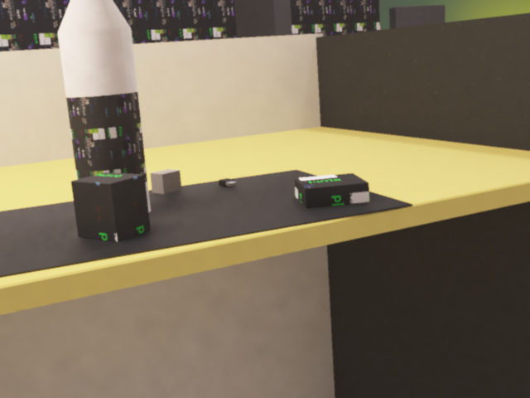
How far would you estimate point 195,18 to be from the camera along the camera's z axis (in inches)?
191.66

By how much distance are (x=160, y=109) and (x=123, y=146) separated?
74.8cm

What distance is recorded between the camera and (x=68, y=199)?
100.1 centimetres

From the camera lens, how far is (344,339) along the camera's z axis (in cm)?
180.7

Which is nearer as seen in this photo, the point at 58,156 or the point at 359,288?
the point at 58,156

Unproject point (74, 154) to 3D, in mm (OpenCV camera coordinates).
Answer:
(-237, -55, 828)

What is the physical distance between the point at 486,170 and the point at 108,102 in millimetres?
560

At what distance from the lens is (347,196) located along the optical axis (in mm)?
825

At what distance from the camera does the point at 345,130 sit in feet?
5.32

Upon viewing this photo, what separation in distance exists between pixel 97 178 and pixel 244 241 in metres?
0.18

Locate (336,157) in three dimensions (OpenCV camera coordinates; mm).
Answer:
(131, -75, 1211)

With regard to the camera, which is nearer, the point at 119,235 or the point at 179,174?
the point at 119,235

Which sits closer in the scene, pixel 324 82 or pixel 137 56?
pixel 137 56

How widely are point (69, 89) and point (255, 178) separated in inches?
13.61

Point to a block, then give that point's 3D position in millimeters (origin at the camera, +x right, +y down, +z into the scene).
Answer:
(166, 181), at (-146, -26, 978)

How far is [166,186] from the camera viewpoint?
3.214 ft

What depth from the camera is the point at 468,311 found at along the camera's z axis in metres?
1.34

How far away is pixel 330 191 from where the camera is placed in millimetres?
821
